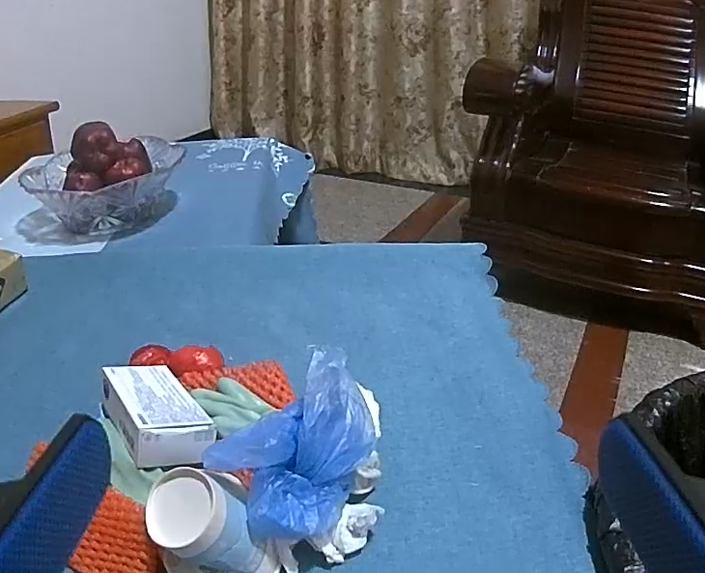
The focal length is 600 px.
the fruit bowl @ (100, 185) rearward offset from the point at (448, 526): 0.451 m
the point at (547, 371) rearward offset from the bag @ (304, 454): 1.005 m
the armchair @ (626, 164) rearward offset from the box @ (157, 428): 1.238 m
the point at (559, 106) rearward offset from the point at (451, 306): 1.195 m
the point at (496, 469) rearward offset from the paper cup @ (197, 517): 0.120 m
